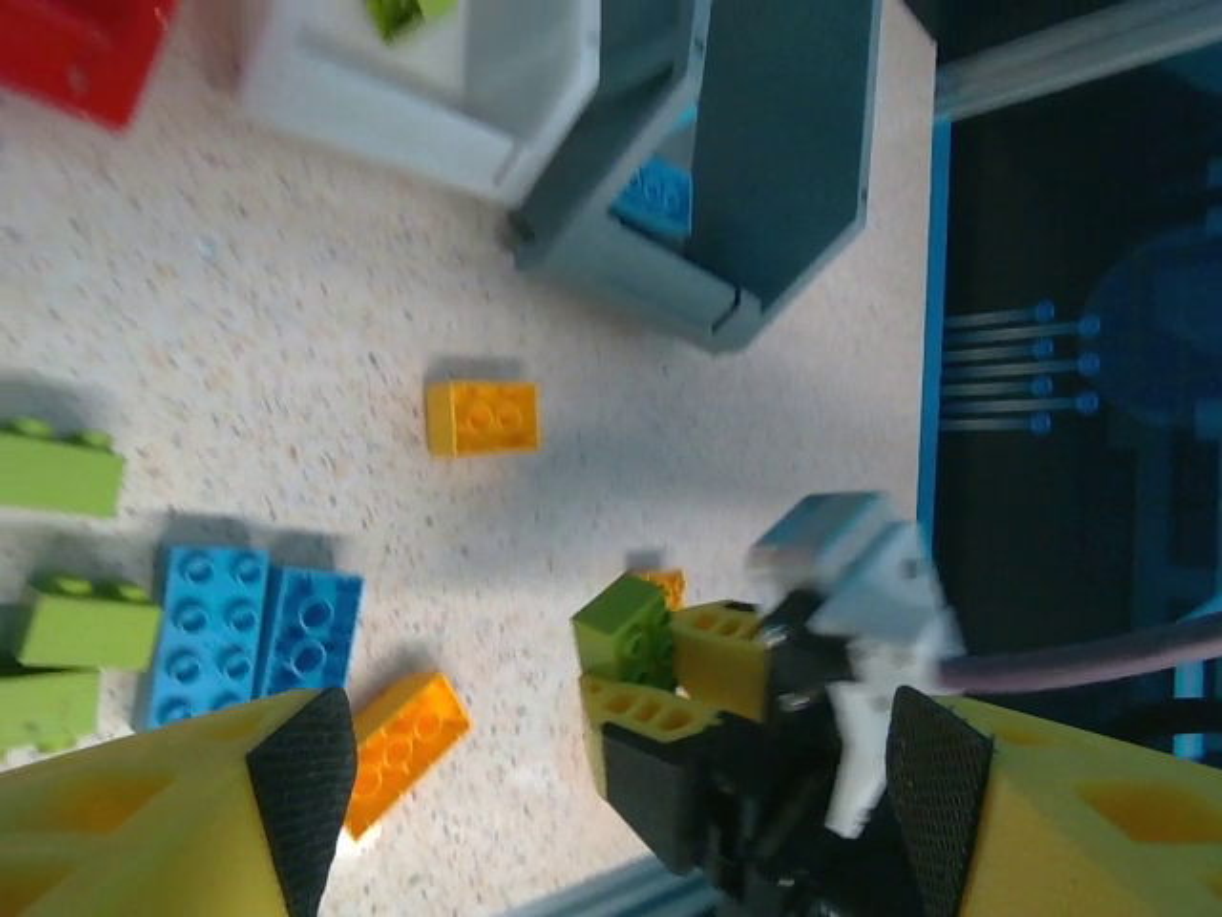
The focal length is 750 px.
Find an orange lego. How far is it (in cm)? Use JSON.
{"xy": [478, 419], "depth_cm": 32.8}
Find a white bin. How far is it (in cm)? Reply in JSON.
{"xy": [358, 94], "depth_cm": 26.1}
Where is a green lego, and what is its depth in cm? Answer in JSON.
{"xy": [73, 472], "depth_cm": 21.1}
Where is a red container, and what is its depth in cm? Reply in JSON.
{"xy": [83, 56], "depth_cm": 20.6}
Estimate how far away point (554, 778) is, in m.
0.384
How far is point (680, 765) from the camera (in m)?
0.212
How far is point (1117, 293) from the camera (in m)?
0.683
